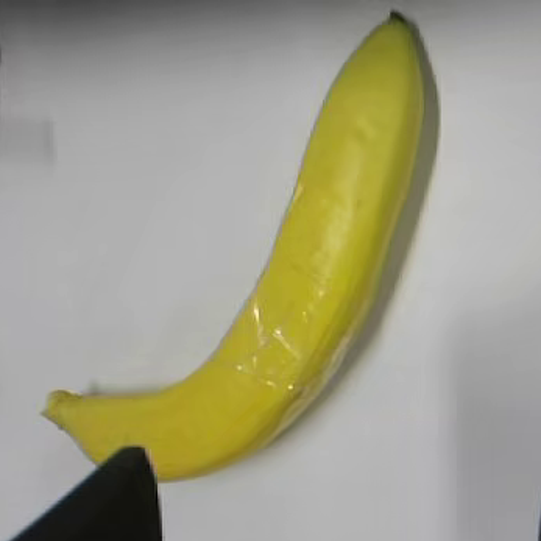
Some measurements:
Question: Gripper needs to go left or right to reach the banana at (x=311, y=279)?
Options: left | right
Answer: left

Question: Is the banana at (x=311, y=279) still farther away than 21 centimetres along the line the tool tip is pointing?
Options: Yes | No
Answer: No

